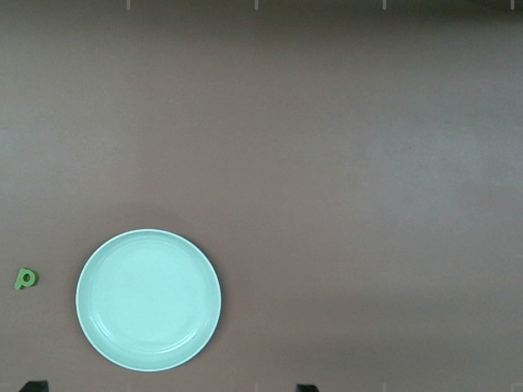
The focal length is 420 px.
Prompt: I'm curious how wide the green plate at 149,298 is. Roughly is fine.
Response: 20 centimeters or so.

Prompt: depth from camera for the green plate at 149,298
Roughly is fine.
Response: Roughly 59 centimeters from the viewpoint.

